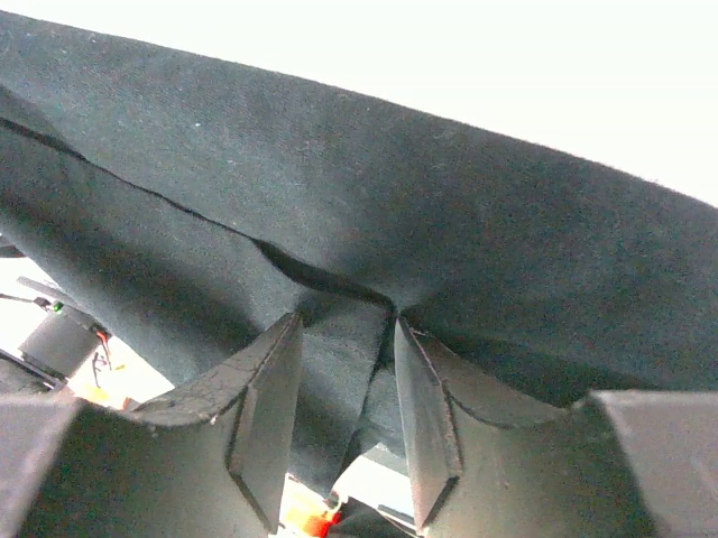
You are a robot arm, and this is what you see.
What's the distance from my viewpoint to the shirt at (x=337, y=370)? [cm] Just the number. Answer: 16.2
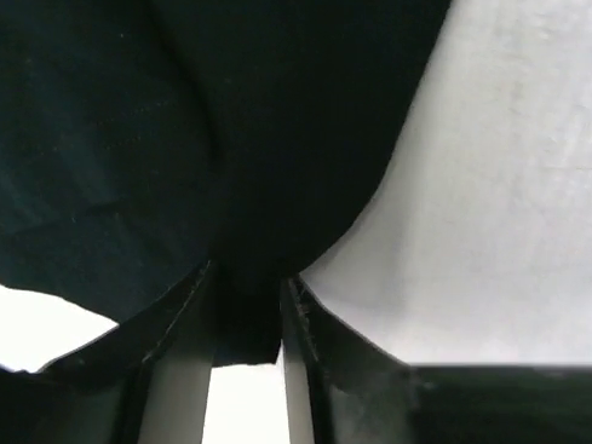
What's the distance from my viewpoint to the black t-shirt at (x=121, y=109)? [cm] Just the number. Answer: 12.8
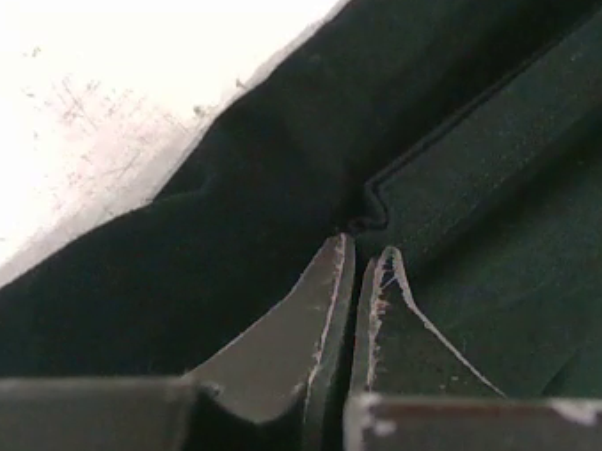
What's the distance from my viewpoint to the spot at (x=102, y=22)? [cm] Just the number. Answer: 15.0
